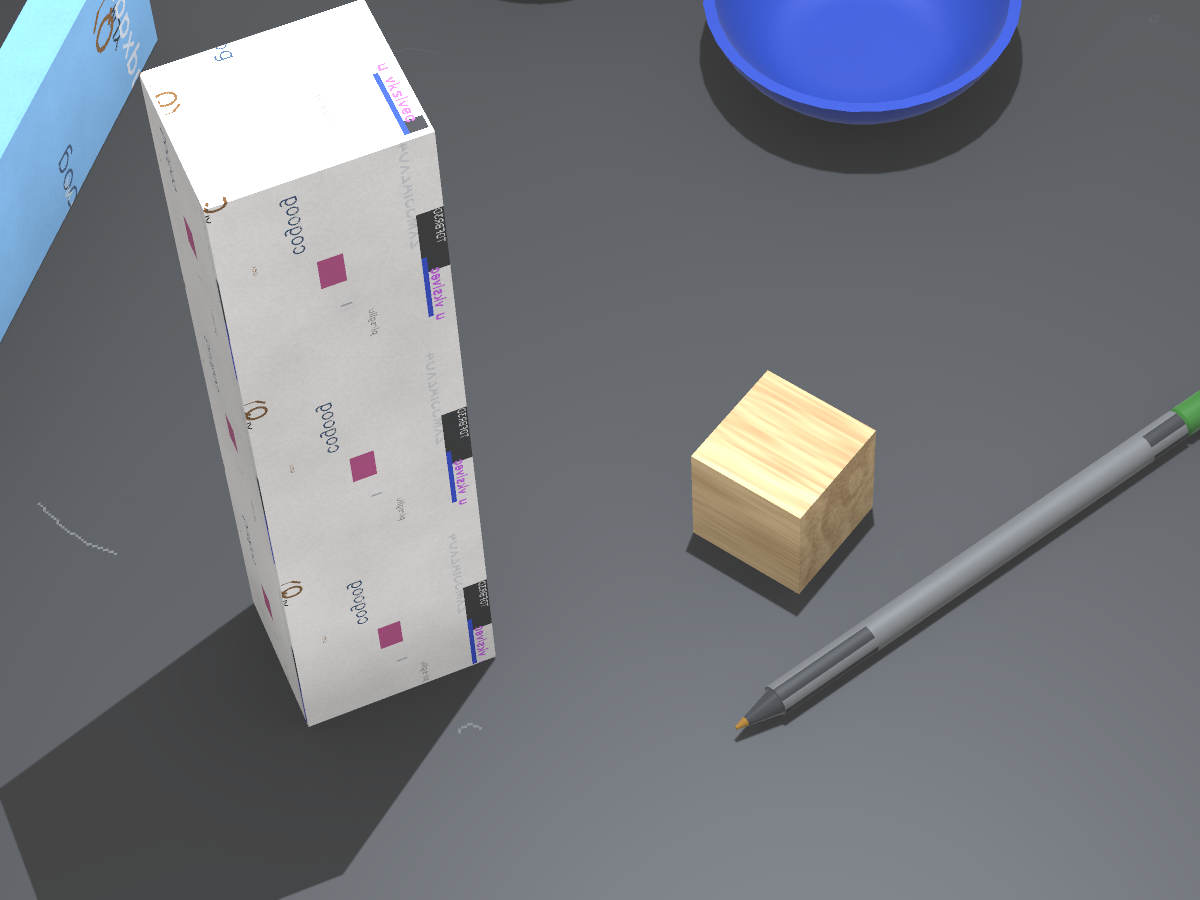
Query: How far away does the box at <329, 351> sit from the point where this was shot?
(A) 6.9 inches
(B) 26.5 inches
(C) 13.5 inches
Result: (B) 26.5 inches
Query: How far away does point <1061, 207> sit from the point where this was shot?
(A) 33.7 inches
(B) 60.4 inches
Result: (A) 33.7 inches
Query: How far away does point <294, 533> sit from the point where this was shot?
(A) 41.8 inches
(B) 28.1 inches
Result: (B) 28.1 inches
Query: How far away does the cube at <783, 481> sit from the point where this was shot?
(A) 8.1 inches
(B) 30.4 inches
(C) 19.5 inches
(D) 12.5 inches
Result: (B) 30.4 inches
